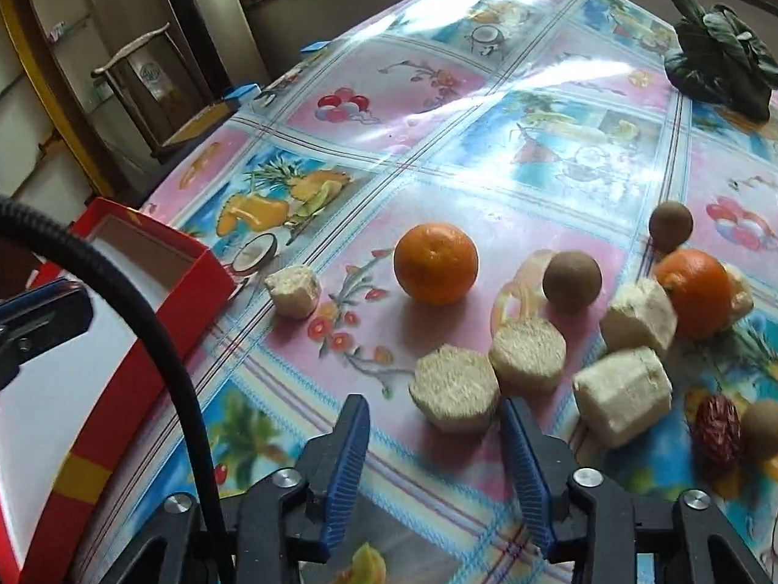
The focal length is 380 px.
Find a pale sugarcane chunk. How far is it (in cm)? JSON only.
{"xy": [454, 389], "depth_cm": 11.7}
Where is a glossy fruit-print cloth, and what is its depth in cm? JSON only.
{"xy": [546, 122], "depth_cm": 22.7}
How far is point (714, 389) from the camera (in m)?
0.11
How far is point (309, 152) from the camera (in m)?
0.26
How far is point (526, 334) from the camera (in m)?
0.13
